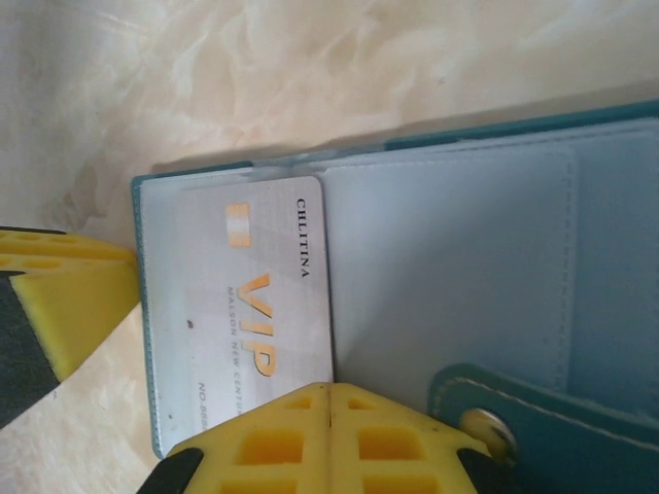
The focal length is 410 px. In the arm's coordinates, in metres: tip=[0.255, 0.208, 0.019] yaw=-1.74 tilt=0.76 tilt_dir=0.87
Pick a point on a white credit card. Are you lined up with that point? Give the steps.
White credit card: at (250, 239)
Spot straight below the gripper: (348, 395)
Offset right in the picture ≈ -0.029 m
Offset up in the picture ≈ 0.037 m
Picture right, in the arm's axes = (cos(yaw), sin(yaw)) = (cos(-1.74), sin(-1.74)) = (-0.168, -0.986)
Picture up, in the arm's axes = (-sin(yaw), cos(yaw)) = (0.986, -0.168)
Move = offset right * picture right + offset up * picture up = -0.029 * (-0.168, -0.986) + 0.037 * (0.986, -0.168) = (0.041, 0.022) m
Target = tip + move = (0.255, 0.208) + (0.041, 0.022) = (0.296, 0.230) m
Length of the move = sqrt(0.041^2 + 0.022^2) = 0.047 m
Lined up (within 0.02 m)? 0.047 >= 0.02, so no
